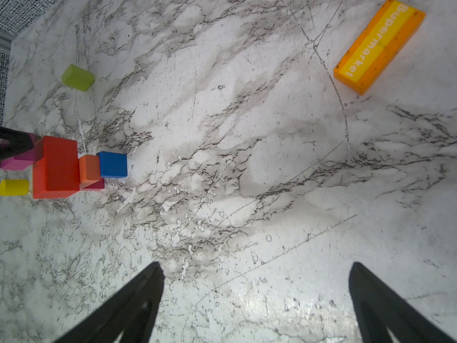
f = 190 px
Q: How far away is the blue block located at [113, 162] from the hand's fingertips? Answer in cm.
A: 24.7
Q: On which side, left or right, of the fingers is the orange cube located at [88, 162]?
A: left
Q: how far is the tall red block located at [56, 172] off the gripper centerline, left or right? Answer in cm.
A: 21.7 left
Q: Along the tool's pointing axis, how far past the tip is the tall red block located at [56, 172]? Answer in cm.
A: 12.4
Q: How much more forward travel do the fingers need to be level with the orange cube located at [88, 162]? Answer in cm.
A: 14.5
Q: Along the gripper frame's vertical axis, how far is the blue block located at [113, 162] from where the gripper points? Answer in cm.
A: 2.2 down
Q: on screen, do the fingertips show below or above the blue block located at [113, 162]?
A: below
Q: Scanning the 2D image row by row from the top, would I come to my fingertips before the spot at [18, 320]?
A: yes
